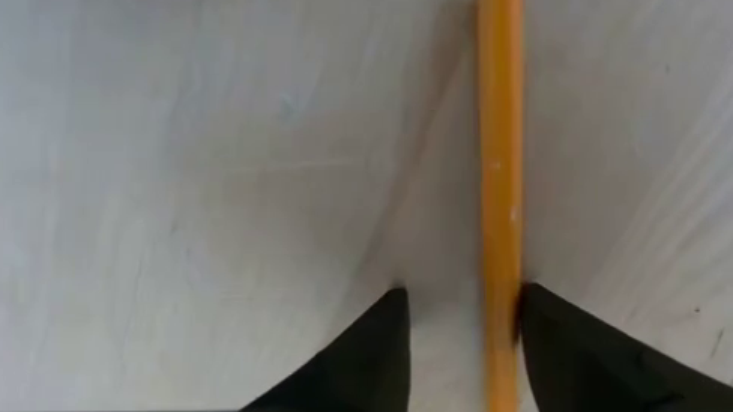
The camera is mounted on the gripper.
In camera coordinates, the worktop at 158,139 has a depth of 8.0 cm.
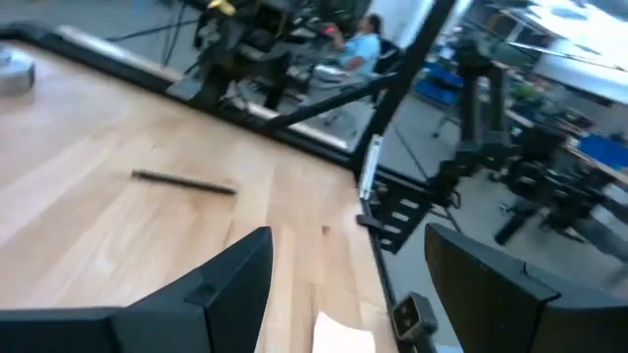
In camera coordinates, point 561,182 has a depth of 60.0 cm.
